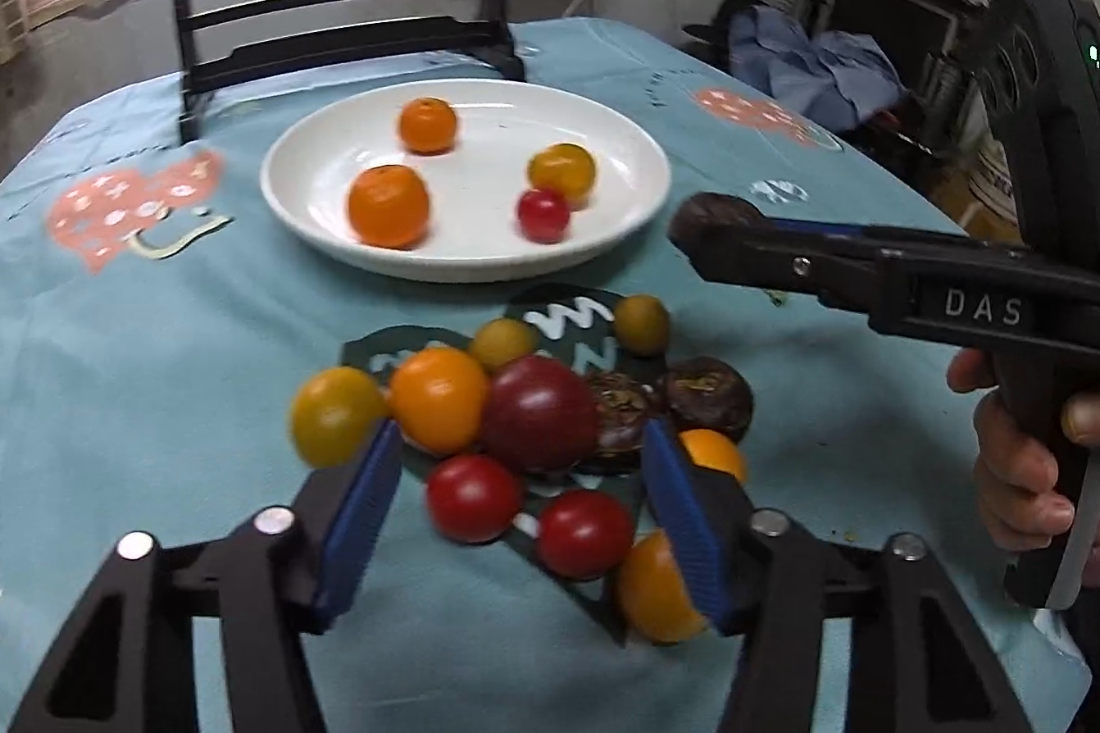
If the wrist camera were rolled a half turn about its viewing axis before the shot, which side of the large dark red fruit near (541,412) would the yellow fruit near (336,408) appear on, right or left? right
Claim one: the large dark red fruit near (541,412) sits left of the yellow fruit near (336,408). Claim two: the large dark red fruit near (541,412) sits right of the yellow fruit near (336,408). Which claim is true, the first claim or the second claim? the second claim
